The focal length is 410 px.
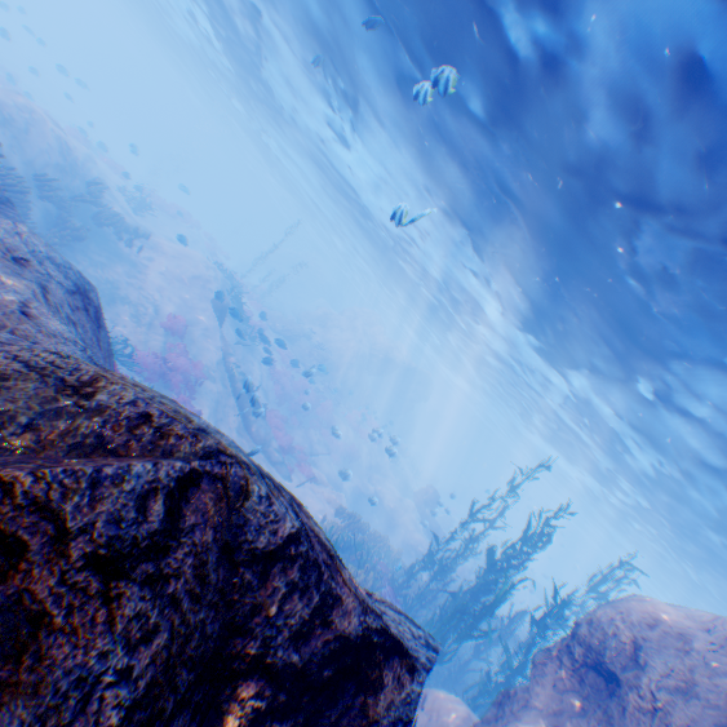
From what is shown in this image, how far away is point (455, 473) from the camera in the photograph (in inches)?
2882

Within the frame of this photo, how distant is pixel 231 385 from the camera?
2031 centimetres

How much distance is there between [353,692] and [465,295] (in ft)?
73.4

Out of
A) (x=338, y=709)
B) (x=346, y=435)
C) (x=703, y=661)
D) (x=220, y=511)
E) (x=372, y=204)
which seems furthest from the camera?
(x=346, y=435)

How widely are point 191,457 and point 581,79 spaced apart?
9058mm

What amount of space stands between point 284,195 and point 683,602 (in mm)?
66536

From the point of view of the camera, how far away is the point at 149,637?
5.17 feet

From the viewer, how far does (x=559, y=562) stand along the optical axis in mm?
61330

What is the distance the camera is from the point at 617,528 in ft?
129

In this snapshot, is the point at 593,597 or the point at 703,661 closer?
the point at 703,661

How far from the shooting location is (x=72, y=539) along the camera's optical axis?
59.1 inches

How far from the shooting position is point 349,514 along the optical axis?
1931 centimetres

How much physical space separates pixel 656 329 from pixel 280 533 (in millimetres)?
12413

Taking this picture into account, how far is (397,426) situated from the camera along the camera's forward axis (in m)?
47.8

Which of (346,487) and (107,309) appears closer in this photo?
(107,309)

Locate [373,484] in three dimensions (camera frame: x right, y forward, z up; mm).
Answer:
(861, 31938, -9198)

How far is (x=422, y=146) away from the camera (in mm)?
14069

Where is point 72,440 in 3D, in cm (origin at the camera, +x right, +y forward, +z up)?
(-132, 195, -35)

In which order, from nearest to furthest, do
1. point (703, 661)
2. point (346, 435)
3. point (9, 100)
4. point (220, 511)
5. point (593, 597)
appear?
1. point (220, 511)
2. point (703, 661)
3. point (593, 597)
4. point (9, 100)
5. point (346, 435)

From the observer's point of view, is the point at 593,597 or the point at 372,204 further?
the point at 372,204

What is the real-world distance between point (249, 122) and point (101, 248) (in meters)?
26.5

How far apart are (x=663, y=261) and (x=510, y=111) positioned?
192 inches

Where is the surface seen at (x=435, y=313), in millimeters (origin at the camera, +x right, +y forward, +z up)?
(6026, 33721, 4199)
